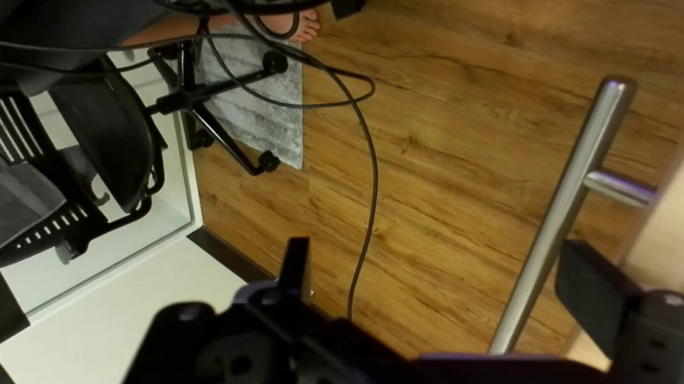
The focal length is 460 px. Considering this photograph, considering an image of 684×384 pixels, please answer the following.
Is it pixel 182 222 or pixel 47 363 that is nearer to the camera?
pixel 47 363

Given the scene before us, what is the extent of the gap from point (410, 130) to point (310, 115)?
325mm

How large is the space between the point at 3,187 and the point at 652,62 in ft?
4.589

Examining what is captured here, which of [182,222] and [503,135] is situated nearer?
[503,135]

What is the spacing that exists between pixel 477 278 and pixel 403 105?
497 millimetres

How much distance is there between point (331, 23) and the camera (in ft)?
3.684

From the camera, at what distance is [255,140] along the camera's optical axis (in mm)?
1496

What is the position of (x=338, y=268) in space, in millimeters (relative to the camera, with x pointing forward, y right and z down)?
(1564, -11, 265)

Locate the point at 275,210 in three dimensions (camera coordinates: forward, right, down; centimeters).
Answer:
(163.5, -23.8, 6.6)

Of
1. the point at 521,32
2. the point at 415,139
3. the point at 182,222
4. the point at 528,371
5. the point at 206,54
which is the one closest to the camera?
the point at 528,371

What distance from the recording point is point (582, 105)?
2.795ft

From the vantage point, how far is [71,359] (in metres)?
1.636

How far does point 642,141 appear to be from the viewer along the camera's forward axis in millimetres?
812

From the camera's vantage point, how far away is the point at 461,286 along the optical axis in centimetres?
125.6

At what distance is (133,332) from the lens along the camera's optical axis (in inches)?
67.93

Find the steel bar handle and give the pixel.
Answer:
(561, 214)

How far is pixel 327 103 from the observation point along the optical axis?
126.3cm

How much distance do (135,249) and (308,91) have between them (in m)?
1.101
